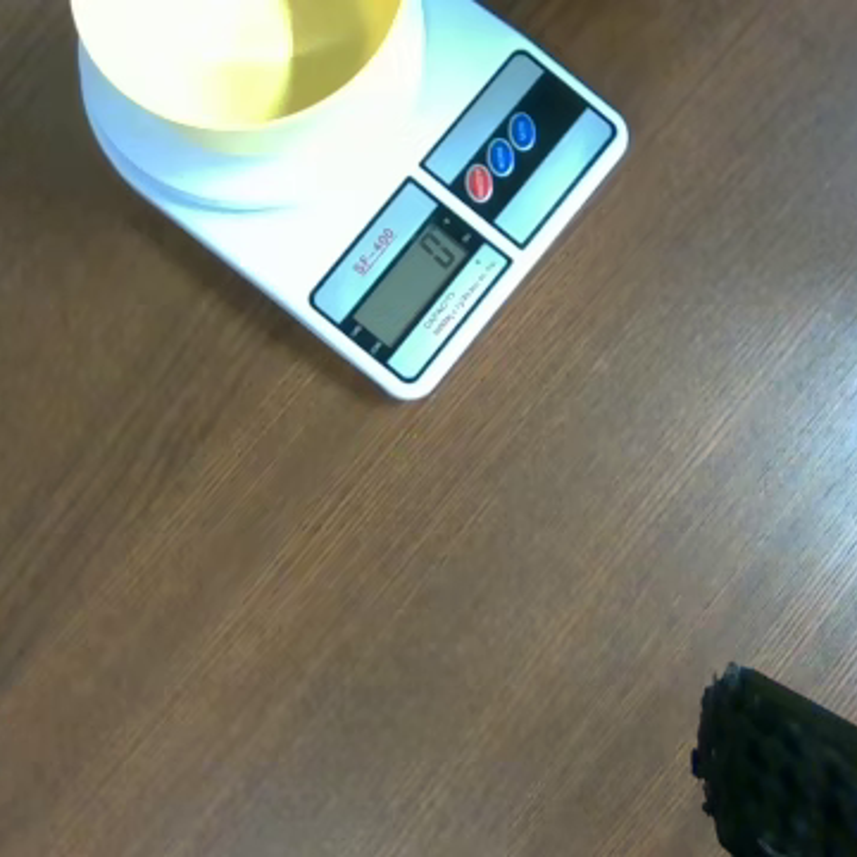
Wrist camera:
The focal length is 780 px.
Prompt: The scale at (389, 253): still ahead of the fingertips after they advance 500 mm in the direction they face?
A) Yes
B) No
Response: B) No

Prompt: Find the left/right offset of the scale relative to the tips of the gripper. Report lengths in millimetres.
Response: 14 mm to the right

